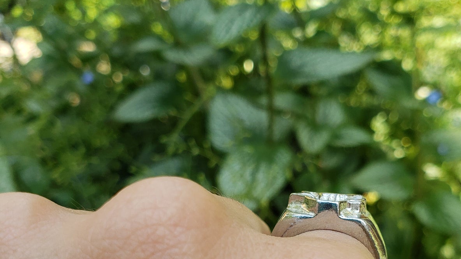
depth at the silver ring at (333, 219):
15 cm
